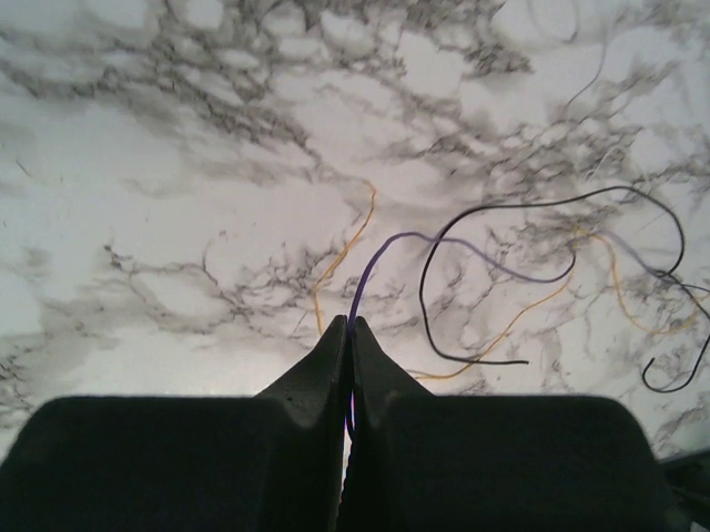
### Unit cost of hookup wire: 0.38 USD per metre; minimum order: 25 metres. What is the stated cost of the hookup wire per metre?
The stated cost is 0.38 USD per metre.

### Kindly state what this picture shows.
The picture shows a dark two-fingered gripper holding a thin strand above a marble-patterned surface on which other thin, wire-like strands are scattered.

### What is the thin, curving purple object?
It is a flexible strand that resembles a wire or cord.

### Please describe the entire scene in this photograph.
A dark gripper with two fingers reaches in from the bottom of the view over a white surface with grey marble veining. A purple strand is held between the fingertips, while black and yellow-orange strands lie loosely curved across the surface, mostly towards the right.

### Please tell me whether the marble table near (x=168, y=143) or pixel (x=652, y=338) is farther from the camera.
pixel (x=652, y=338)

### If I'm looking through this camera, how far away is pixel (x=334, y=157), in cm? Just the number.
29.0

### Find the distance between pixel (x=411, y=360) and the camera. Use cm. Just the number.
33.8

